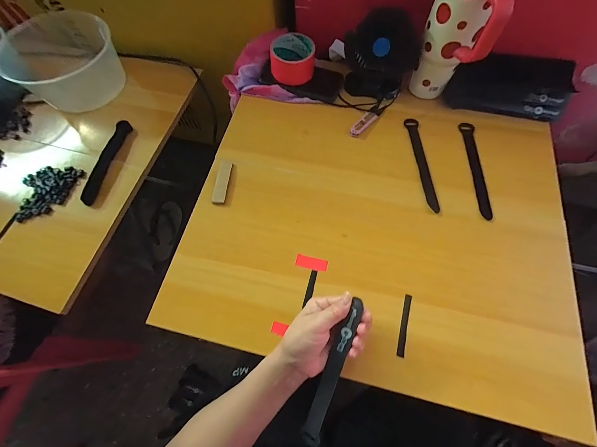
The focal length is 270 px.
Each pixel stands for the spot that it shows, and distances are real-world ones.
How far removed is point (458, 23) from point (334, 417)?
682mm

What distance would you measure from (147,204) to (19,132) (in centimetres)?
41.4

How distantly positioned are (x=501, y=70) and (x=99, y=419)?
4.456 ft

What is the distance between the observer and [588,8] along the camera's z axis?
413mm

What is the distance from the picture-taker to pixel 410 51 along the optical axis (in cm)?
48.7

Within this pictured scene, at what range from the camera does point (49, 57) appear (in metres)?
0.757

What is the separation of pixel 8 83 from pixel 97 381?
858 millimetres

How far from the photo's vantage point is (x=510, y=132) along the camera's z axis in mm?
491

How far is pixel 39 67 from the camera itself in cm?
73.4

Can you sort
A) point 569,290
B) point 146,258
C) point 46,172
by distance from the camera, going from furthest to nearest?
point 146,258 → point 46,172 → point 569,290

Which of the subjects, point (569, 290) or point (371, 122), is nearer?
point (569, 290)

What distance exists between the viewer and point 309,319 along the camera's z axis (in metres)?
0.328

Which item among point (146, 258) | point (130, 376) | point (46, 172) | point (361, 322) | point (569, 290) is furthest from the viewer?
point (146, 258)

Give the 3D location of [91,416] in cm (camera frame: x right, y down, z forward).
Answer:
(-62.2, 58.0, 80.0)

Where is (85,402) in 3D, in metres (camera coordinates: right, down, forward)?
(-0.656, 0.550, 0.818)

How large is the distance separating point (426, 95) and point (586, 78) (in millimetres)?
295

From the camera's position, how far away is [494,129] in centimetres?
49.9

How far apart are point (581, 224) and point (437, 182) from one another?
92.5 cm

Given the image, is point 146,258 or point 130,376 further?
point 146,258

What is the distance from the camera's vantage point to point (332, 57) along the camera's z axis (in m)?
0.575

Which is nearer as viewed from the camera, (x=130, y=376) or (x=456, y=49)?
(x=456, y=49)

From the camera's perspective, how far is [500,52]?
1.581 ft

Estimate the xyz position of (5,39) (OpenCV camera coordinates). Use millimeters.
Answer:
(-672, -422, 611)
